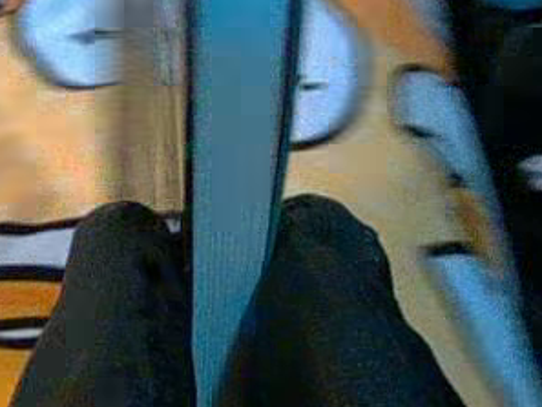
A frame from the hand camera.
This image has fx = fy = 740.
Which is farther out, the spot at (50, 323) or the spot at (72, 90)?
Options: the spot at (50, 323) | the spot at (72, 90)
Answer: the spot at (72, 90)
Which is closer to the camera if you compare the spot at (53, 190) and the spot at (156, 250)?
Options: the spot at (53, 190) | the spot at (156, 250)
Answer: the spot at (156, 250)
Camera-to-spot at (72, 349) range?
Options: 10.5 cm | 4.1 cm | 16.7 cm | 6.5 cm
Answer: 6.5 cm
